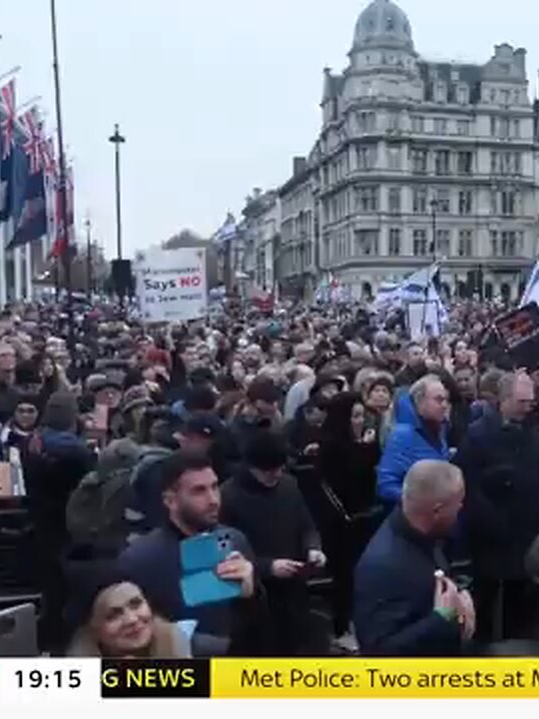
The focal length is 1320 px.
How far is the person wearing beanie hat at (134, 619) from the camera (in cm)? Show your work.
Opposite edges: (66, 649), (191, 649)
Physical span ≈ 32.3 cm
Span in the image = 191 - 66 = 125 px
Depth = focal length × physical span / span in the image = 1320 × 32.3 / 125 = 341.1 cm
